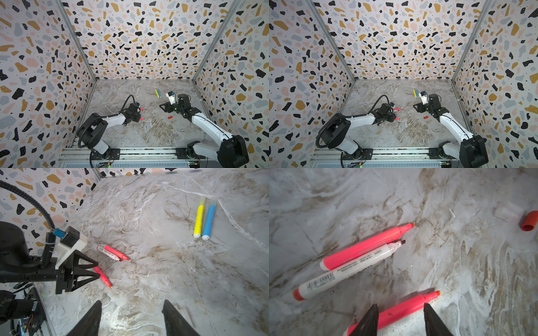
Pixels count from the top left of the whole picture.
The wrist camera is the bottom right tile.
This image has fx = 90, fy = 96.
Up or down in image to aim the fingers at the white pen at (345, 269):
Up
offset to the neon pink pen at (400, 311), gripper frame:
0.1 centimeters left, 1.6 centimeters down, 1.1 centimeters forward
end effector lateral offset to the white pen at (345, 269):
6.1 centimeters left
